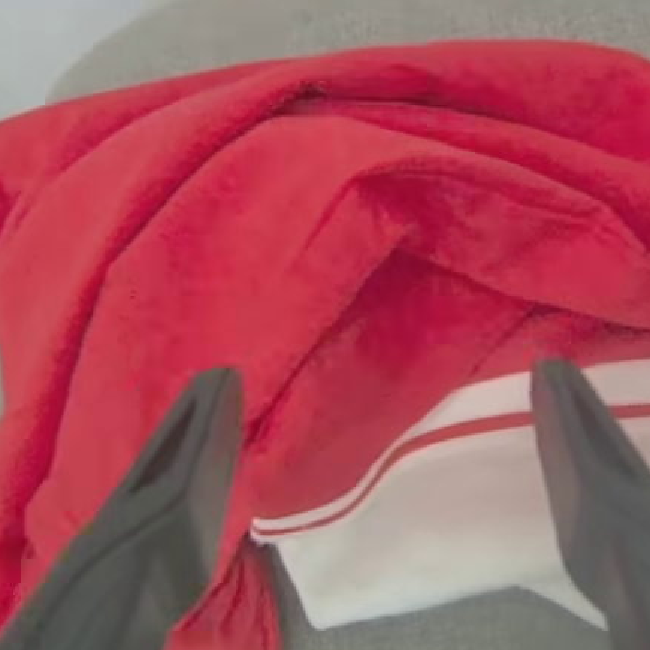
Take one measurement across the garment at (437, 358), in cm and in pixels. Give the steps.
True size ~ 13.2 cm
Edges: (411, 45), (457, 598)
Apparent size = sqrt((457 - 411)**2 + (598 - 45)**2) = 555 px
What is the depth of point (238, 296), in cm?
15.7
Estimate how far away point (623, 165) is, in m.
0.164
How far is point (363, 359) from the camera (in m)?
0.160
